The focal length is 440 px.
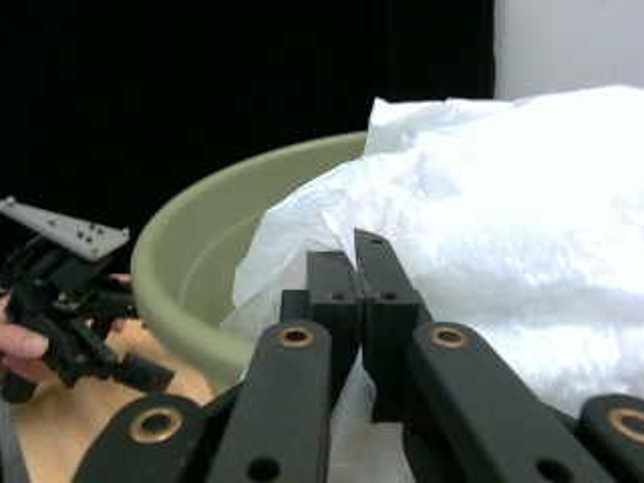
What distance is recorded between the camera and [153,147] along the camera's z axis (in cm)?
116.5

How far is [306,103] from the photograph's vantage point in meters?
1.392

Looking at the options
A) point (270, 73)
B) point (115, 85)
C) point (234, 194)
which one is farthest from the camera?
point (270, 73)

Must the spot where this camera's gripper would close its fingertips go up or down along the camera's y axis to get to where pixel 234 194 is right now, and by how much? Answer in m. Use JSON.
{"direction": "up", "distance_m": 0.032}

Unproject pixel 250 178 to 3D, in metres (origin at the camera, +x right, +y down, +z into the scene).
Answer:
(-0.040, -0.036, 0.246)

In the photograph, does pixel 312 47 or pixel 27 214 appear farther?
pixel 312 47

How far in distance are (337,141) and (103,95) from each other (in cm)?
99.5

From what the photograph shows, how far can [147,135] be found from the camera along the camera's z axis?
3.755ft

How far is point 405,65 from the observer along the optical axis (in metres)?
1.512

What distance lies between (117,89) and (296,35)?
1.791ft

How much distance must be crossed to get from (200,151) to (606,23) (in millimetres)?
1380

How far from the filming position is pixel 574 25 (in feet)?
4.979

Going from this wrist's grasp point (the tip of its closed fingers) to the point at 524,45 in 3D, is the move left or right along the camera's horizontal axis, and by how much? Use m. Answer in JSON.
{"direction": "right", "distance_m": 0.750}

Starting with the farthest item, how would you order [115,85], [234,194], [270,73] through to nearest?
[270,73] → [115,85] → [234,194]

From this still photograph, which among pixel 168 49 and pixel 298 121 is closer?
pixel 168 49

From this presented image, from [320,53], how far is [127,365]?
1257 mm

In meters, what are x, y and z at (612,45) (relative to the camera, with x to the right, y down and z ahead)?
(0.962, -0.650, 1.471)

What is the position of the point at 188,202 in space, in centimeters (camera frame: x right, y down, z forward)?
(-6.5, -1.9, 21.0)

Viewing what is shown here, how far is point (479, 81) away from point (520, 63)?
189 mm

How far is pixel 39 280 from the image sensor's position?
32.7 cm

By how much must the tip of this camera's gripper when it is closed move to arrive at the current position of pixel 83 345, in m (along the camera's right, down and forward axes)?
(-0.177, 0.069, 0.196)

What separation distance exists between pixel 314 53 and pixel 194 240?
50.50 inches

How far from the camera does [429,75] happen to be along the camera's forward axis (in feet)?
5.168

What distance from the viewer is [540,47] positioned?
161.6cm

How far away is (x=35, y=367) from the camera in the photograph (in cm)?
32.8

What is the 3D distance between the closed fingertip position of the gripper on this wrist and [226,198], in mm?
137

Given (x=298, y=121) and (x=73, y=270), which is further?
(x=298, y=121)
